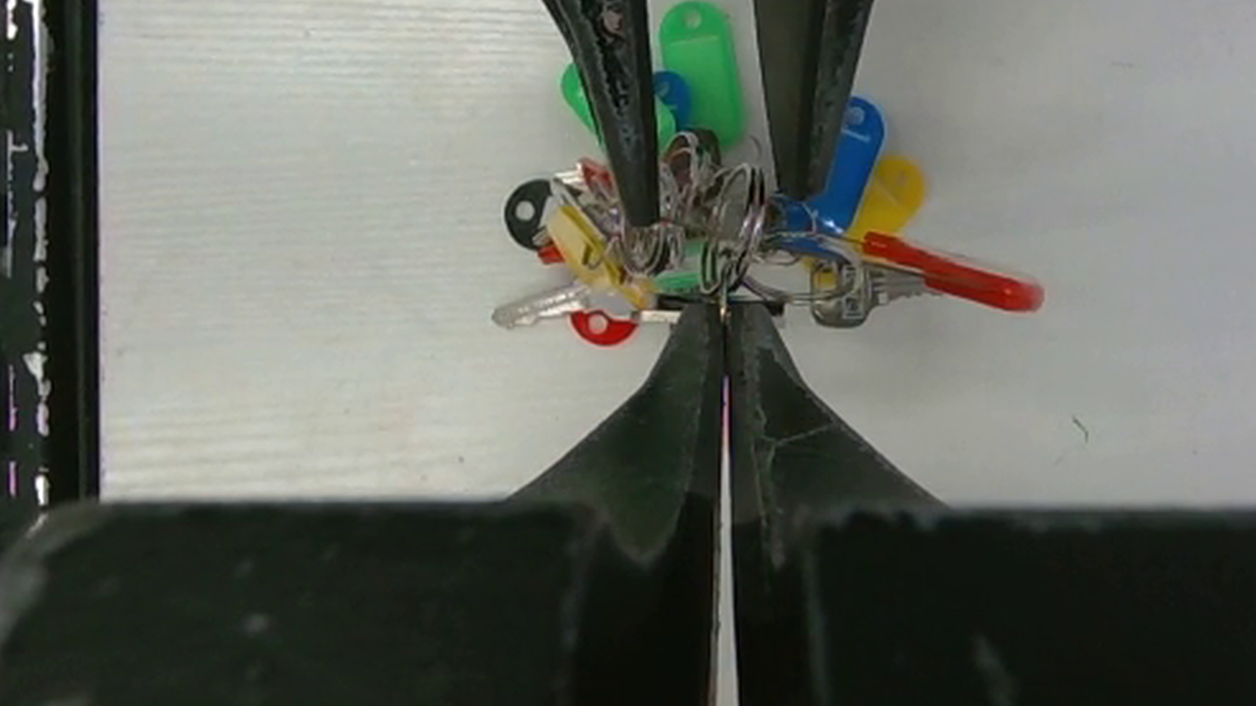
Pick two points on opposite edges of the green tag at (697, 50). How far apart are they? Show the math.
Physical size: about 4.2 cm
Edge pixels: (687, 1), (714, 133)
Size in pixels = sqrt((714 - 687)^2 + (133 - 1)^2) = 135 px
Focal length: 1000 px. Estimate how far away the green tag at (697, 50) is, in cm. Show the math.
Depth = focal length * physical size / size in pixels = 1000 * 4.2 / 135 = 31.1 cm
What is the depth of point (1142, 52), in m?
0.332
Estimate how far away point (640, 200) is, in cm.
14.4
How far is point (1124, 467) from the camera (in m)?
0.327
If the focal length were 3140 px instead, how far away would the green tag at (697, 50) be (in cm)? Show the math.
Depth = focal length * physical size / size in pixels = 3140 * 4.2 / 135 = 97.7 cm
